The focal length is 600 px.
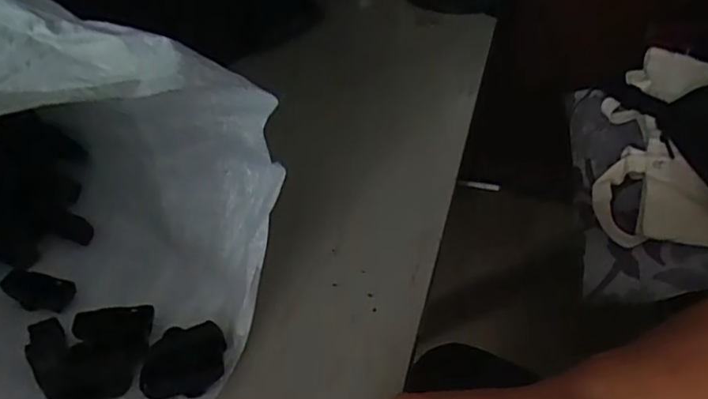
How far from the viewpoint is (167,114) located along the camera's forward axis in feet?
1.291

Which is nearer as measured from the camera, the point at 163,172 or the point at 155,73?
the point at 155,73

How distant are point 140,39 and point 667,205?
0.574 meters

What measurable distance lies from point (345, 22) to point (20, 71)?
0.582 meters

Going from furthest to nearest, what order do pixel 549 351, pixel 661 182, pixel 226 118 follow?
pixel 549 351 > pixel 661 182 > pixel 226 118

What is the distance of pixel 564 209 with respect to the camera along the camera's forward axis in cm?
121.0

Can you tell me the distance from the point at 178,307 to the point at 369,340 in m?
0.129

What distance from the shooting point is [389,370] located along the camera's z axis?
0.361 meters

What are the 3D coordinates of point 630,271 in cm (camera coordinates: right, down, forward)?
(32.2, 8.4, 69.9)

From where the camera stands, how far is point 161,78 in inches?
12.83

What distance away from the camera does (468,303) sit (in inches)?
44.36

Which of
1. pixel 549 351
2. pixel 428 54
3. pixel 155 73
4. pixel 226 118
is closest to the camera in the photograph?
pixel 155 73

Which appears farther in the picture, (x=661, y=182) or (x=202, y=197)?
(x=661, y=182)

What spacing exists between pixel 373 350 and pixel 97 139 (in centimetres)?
26.7

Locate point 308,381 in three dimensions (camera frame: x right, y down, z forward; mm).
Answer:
(-27, 108, 359)

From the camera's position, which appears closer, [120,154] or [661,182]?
[120,154]

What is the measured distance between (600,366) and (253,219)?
222mm

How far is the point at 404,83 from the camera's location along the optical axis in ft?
2.672

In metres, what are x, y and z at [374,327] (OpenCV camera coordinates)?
(0.014, 0.083, 0.390)

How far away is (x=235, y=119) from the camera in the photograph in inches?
14.30

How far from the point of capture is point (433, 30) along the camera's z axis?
0.751 m

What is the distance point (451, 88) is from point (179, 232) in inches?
21.51

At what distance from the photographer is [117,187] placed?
0.463 metres
